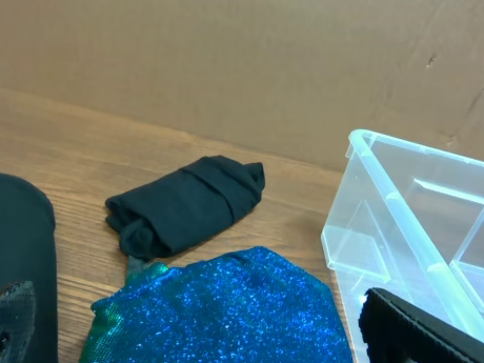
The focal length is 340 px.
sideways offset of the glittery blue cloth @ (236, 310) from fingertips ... right 0.025 meters
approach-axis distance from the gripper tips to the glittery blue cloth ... 0.087 meters
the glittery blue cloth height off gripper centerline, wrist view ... down 0.098 meters
